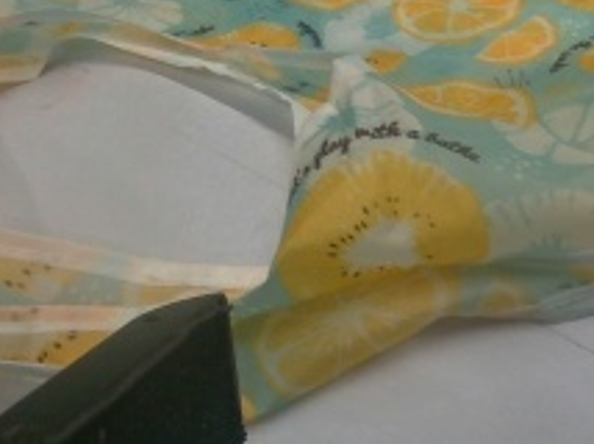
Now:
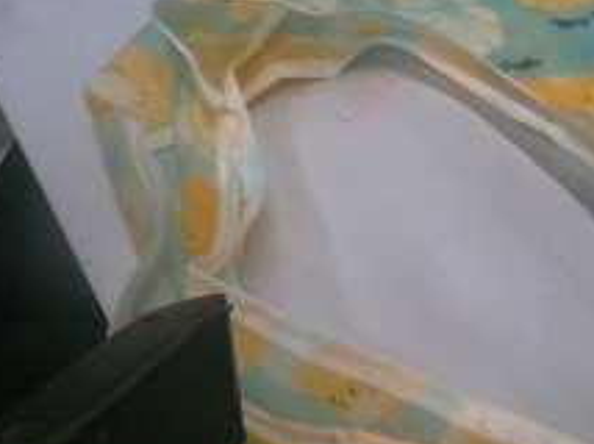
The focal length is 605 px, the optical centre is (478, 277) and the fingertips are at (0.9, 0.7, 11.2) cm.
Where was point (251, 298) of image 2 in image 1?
out of view
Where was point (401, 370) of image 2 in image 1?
[69, 246]
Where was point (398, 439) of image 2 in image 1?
[81, 305]
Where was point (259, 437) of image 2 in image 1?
out of view
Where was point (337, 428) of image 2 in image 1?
[17, 305]
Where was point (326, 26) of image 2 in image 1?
[25, 41]
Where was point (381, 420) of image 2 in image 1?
[62, 292]
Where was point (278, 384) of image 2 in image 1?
out of view
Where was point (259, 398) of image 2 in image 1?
out of view
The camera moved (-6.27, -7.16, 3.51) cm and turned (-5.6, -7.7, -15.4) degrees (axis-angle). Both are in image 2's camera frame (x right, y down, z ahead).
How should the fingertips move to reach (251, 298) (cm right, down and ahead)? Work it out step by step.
Match in image 1: out of view, so can't triangulate
Depth by eye ≈ 13.6 cm
Right of the camera = (x - centre x) * depth / focal length = (251 - 478) * 13.6 / 605 = -5.1 cm
Down from the camera = (y - centre y) * depth / focal length = (298 - 277) * 13.6 / 605 = 0.5 cm
From the fingertips = (right, down, depth) - fingertips = (-5.1, 0.5, 13.6) - (0.9, 0.7, 11.2) = (-6.0, -0.2, 2.4) cm
Would closing now pinch that exact spot? no
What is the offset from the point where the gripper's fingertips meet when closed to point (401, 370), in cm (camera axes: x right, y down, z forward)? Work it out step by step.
Match in image 1: (69, 246)
Lens distortion: small
With the camera's turn undone = (69, 246) rotated by (5.6, 7.7, 15.4) degrees = (200, 100)
Disparity in y = 100 - 370 = -270 px
Pixels from centre = 100 - 277 = -177 px
Depth = (focal length * move down - pixels from centre * move ahead) / disparity = (605 * (-7.16) - (-177) * 3.51) / (-270) = (-4331.8 - (-621.27)) / (-270) = -3710.53 / (-270) = 13.7 cm
Right of the camera = (x - centre x) * depth / focal length = (401 - 478) * 13.7 / 605 = -1.7 cm
Down from the camera = (y - centre y) * depth / focal length = (370 - 277) * 13.7 / 605 = 2.1 cm
From the fingertips = (right, down, depth) - fingertips = (-1.7, 2.1, 13.7) - (0.9, 0.7, 11.2) = (-2.6, 1.4, 2.5) cm
Would closing now pinch that exact spot? no
